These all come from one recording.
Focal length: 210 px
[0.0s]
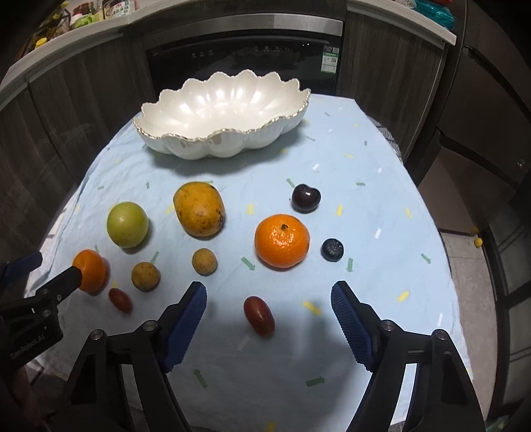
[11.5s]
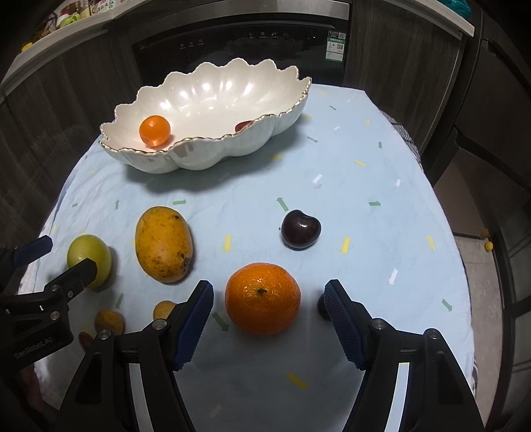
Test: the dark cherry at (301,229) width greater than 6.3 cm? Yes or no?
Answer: No.
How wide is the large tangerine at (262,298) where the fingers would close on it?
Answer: 4.6 cm.
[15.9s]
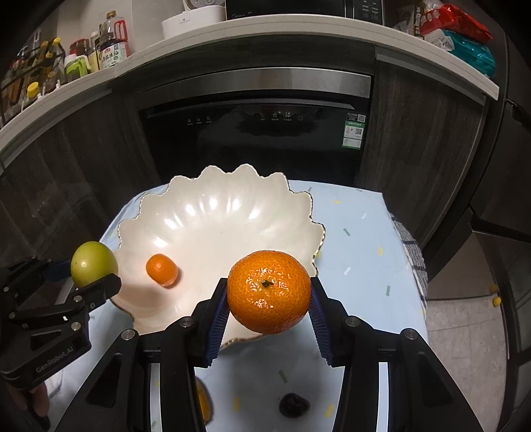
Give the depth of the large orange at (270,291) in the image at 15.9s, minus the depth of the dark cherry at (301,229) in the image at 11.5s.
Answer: -5.6 cm.
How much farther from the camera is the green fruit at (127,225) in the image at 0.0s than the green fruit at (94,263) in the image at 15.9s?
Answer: 4.7 cm.
